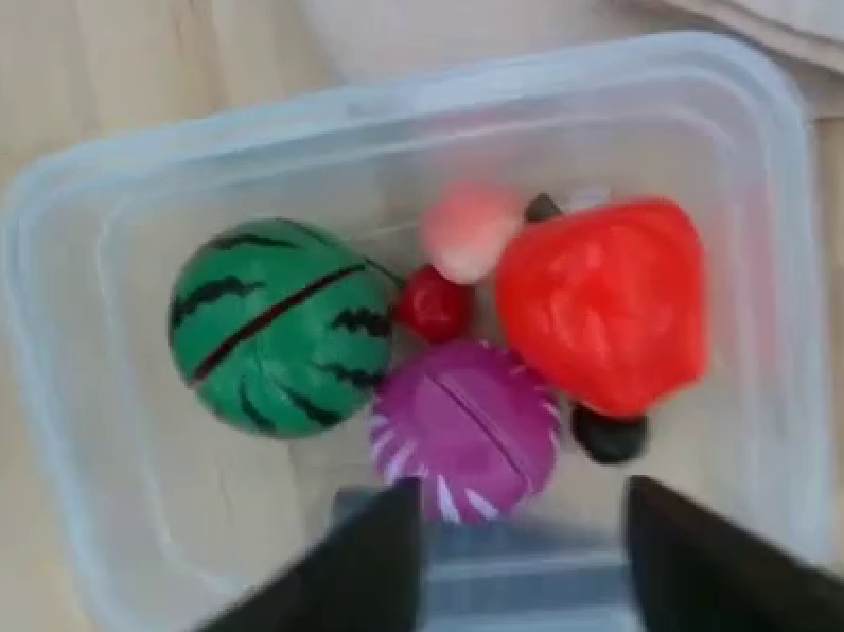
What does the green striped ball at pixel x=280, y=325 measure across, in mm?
56

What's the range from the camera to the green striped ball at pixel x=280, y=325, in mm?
165

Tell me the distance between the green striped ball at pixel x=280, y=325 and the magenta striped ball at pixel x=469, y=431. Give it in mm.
53

